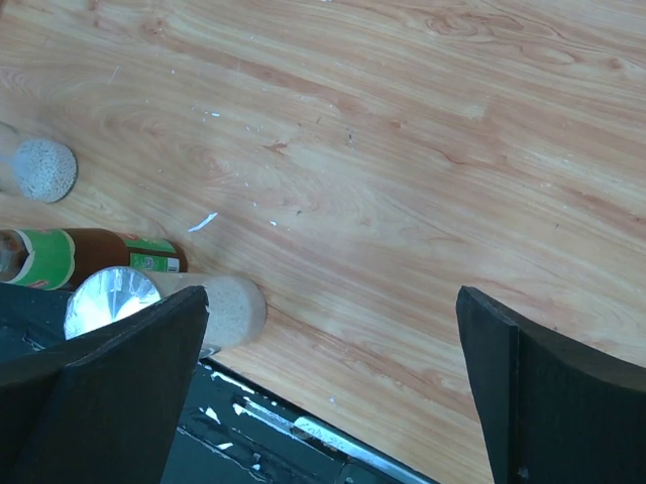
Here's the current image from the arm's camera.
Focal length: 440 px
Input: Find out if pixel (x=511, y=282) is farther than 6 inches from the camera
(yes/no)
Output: yes
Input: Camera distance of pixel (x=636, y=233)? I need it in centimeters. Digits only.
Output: 32
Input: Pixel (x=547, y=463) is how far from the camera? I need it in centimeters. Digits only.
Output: 8
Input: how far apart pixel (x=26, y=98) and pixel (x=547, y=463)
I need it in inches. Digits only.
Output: 23
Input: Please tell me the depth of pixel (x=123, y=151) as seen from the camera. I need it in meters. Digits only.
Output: 0.45
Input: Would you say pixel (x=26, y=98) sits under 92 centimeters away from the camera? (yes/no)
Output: yes
